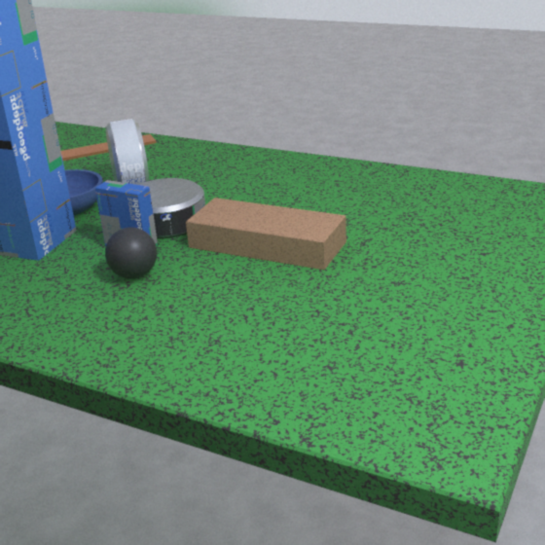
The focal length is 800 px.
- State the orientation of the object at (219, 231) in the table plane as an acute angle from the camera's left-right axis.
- Approximately 24°
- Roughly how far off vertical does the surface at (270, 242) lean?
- Approximately 0°
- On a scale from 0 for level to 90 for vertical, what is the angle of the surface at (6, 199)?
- Approximately 90°
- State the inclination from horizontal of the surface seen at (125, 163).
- Approximately 77°
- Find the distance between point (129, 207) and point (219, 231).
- Approximately 8.9 cm
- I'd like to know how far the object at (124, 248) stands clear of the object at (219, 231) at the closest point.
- Approximately 4.5 cm
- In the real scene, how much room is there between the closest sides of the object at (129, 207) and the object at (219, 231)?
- Approximately 3.3 cm
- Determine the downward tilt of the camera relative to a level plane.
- Approximately 29°
